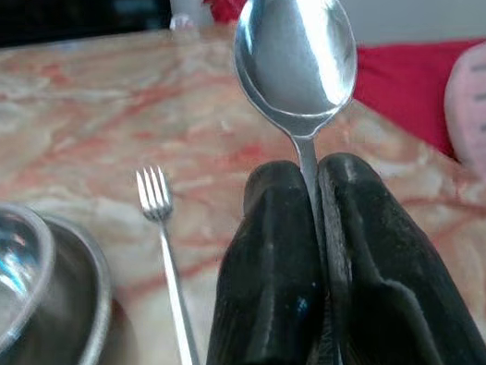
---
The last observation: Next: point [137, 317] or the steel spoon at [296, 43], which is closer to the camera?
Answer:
the steel spoon at [296, 43]
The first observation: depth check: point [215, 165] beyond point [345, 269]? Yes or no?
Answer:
yes
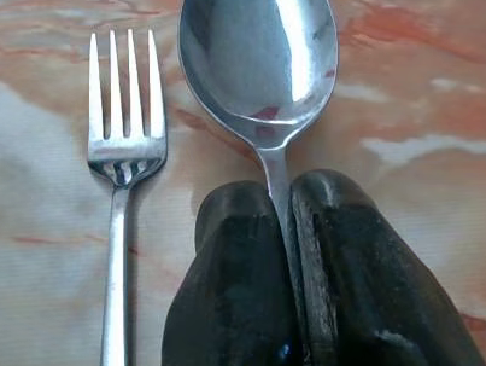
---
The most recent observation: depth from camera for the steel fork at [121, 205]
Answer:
around 5.0 inches
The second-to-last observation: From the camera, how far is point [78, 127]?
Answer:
around 17.4 inches
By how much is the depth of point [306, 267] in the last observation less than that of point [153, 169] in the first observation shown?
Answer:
10.9 inches
